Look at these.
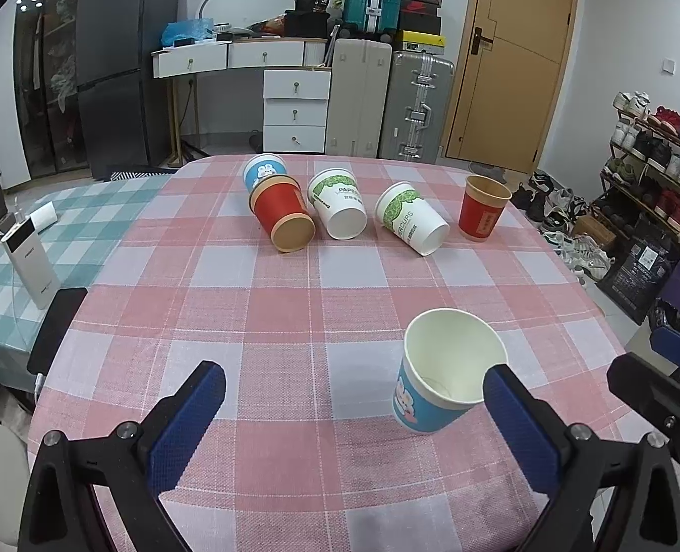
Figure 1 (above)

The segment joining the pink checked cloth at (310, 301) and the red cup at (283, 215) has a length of 108 mm.
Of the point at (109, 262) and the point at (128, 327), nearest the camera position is the point at (128, 327).
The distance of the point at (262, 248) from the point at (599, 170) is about 2485 mm.
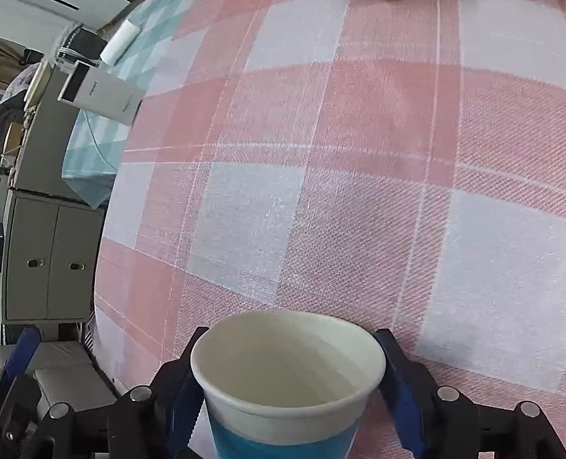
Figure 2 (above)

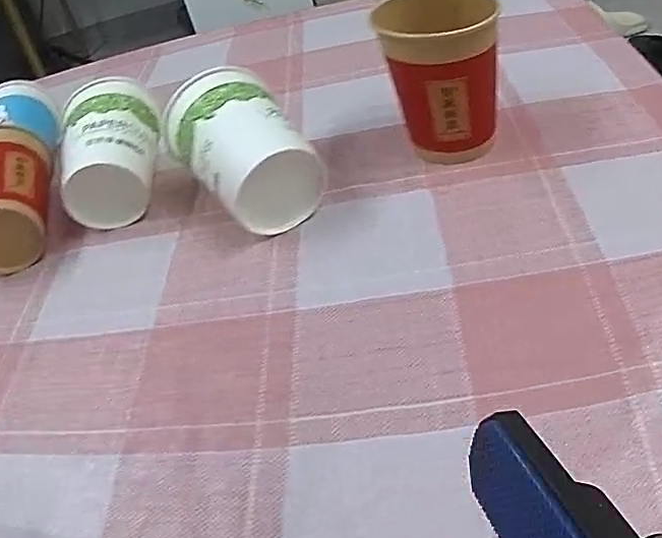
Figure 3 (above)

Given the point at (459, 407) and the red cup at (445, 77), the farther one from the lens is the red cup at (445, 77).
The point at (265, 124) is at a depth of 316 mm.
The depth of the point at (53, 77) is 631 mm.
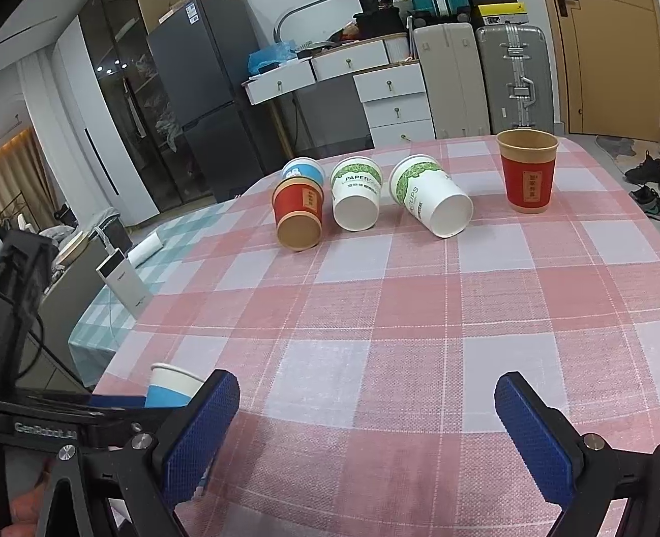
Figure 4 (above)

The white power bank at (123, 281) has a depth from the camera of 575 mm.
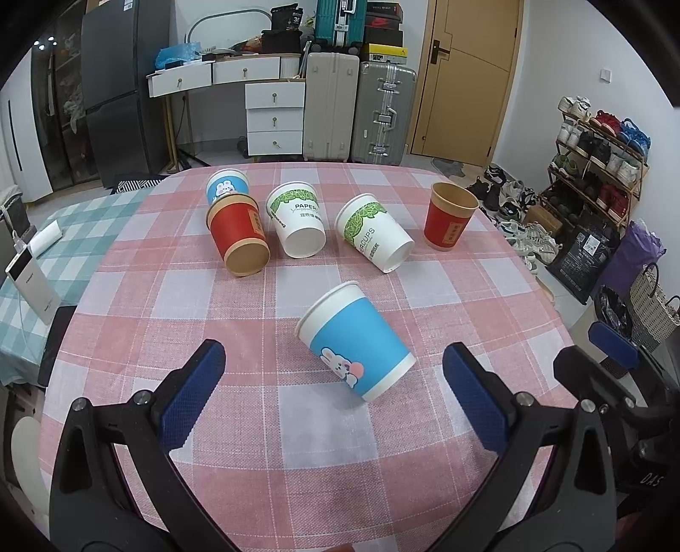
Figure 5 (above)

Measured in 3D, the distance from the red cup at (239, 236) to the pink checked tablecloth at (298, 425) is 198 mm.
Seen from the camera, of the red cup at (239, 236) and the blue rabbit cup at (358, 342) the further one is the red cup.
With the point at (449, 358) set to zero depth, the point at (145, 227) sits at 252 mm.
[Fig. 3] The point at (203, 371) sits 275 mm from the camera.
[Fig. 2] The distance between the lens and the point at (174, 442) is 62 mm.
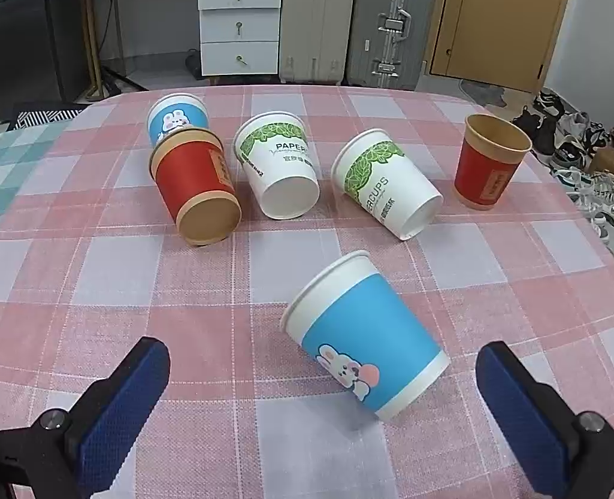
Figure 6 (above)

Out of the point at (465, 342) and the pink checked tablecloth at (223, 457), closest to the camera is the pink checked tablecloth at (223, 457).
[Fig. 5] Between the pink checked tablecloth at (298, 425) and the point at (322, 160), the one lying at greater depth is the point at (322, 160).
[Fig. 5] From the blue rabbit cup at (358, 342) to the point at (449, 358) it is 89 mm.
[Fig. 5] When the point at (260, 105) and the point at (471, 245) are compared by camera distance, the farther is the point at (260, 105).
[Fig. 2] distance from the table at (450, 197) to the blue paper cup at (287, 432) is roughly 114 mm
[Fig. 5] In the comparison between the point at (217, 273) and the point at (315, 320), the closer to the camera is the point at (315, 320).
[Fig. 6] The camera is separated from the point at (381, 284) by 207 mm.
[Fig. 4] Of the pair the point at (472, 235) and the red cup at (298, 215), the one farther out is the red cup at (298, 215).
